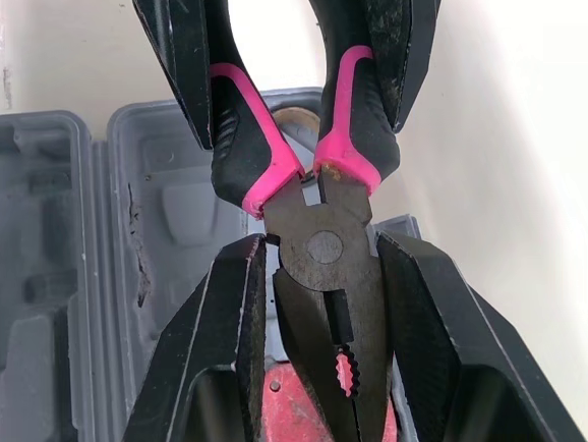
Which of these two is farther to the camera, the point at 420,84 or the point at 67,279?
the point at 67,279

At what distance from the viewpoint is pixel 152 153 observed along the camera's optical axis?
191mm

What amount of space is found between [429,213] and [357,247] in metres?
0.142

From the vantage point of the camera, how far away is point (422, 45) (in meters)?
0.097

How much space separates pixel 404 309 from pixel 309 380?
2.6cm

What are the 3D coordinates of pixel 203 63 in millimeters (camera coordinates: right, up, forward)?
(-20, 35, 87)

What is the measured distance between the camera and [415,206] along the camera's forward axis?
0.219 m

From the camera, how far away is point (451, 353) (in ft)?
0.195

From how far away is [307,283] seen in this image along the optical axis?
0.089m

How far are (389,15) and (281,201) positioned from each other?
55 millimetres

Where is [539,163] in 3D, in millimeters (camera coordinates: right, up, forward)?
(148, 35, 242)

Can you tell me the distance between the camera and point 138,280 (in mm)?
169

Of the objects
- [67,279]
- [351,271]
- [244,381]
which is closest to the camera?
[244,381]

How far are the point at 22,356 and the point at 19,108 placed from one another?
125mm

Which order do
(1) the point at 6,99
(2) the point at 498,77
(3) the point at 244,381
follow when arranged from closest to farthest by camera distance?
(3) the point at 244,381
(1) the point at 6,99
(2) the point at 498,77

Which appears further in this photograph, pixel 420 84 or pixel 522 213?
pixel 522 213

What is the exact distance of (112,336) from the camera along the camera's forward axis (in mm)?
163

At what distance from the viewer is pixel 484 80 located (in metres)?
0.253

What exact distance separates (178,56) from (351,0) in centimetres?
5.4

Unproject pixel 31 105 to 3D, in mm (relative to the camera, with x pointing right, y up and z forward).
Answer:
(-137, 60, 202)

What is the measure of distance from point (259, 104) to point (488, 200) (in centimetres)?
17.8

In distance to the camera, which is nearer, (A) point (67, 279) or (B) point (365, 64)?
(B) point (365, 64)

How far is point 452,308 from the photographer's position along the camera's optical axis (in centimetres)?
6.4
